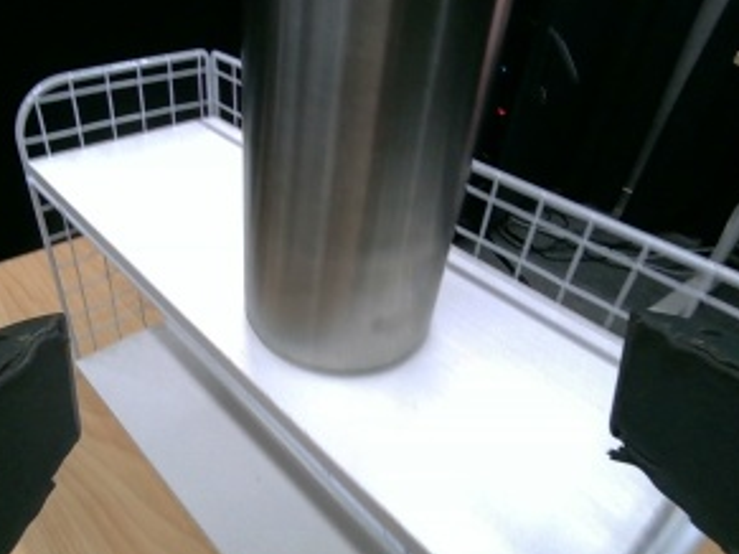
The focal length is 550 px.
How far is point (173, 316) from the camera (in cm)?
26.3
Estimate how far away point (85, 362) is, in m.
0.48
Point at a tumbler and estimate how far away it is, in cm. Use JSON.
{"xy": [356, 174], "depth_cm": 17.5}
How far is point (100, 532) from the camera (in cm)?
37.7
